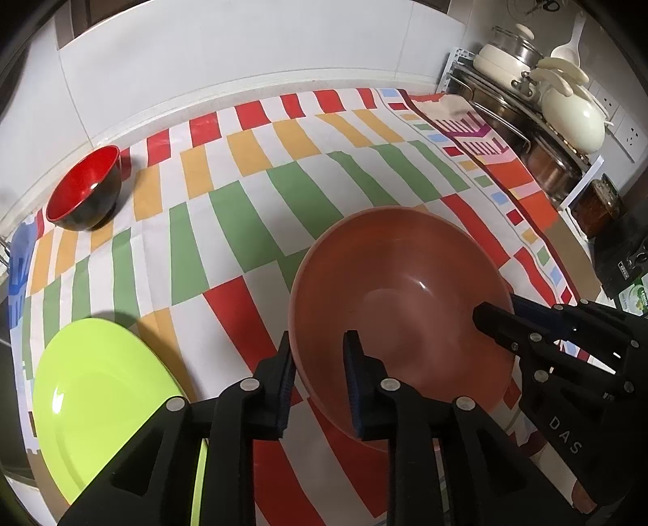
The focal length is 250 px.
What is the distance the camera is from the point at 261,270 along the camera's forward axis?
0.19 metres

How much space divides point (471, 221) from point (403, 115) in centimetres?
23.7

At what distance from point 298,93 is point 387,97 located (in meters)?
0.16

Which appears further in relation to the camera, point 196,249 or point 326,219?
point 326,219

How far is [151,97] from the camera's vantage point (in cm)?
21.5

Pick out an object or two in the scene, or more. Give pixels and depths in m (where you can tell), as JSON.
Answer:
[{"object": "lime-green plate", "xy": [105, 404]}, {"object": "wide terracotta bowl", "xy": [405, 291], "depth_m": 0.156}, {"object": "metal rack", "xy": [526, 113]}, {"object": "small bowl", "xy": [85, 188]}, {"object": "striped cloth", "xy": [263, 194], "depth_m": 0.224}]

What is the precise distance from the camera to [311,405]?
14.6cm

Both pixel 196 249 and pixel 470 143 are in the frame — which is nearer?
pixel 196 249

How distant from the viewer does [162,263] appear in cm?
18.1

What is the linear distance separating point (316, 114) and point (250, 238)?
0.24 m

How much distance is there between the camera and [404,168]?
265mm

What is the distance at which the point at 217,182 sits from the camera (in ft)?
0.75

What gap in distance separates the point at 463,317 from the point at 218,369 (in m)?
0.17

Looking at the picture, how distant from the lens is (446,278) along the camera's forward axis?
147mm

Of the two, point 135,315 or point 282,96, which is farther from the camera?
point 282,96

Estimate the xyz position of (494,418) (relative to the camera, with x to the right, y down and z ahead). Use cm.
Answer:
(13.8, 11.4, 13.8)

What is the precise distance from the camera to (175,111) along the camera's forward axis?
248 millimetres

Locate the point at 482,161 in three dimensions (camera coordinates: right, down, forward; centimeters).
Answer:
(26.4, -18.7, 31.5)
